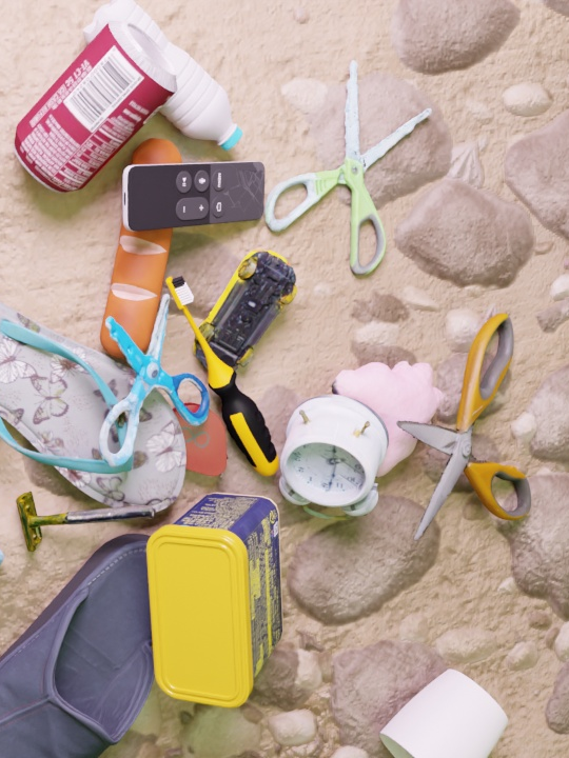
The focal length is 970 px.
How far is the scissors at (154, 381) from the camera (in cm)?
71.2
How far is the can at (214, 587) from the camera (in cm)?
74.9
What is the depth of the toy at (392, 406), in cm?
81.0
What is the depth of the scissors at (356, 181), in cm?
78.0
